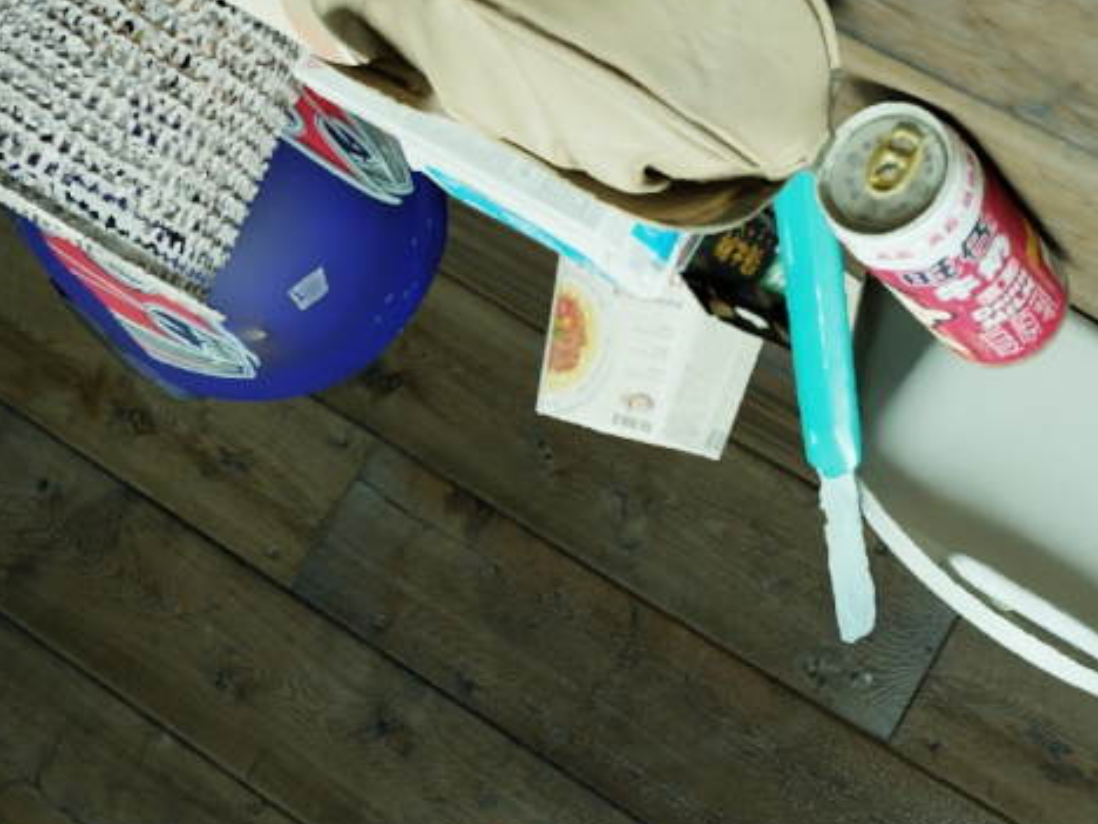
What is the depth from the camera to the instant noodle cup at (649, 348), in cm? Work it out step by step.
Edge pixels: (545, 335), (749, 384)
Real span across the view ≈ 10.7 cm
Span in the image = √((749 - 545)² + (384 - 335)²) = 210 px
Focal length ≈ 2150 px
Distance = focal length × real span / span in the image = 2150 × 10.7 / 210 = 109.5 cm
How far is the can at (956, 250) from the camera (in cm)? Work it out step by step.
Edge pixels: (837, 127), (1050, 341)
Real span across the view ≈ 10.7 cm
Span in the image = √((1050 - 837)² + (341 - 127)²) = 302 px
Distance = focal length × real span / span in the image = 2150 × 10.7 / 302 = 76.2 cm
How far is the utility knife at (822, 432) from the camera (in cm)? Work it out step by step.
Edge pixels: (802, 171), (861, 640)
Real span across the view ≈ 18.6 cm
Span in the image = √((861 - 802)² + (640 - 171)²) = 473 px
Distance = focal length × real span / span in the image = 2150 × 18.6 / 473 = 84.5 cm
